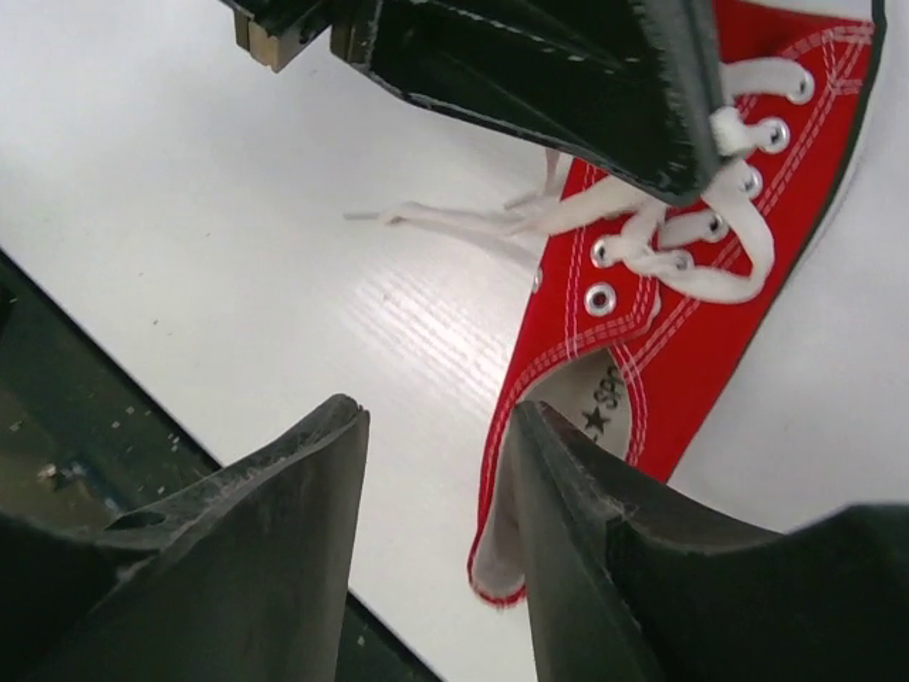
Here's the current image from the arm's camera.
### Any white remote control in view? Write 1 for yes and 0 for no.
0

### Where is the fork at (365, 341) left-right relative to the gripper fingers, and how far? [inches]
no fork in this image

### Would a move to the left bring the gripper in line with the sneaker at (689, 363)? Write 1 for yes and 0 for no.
0

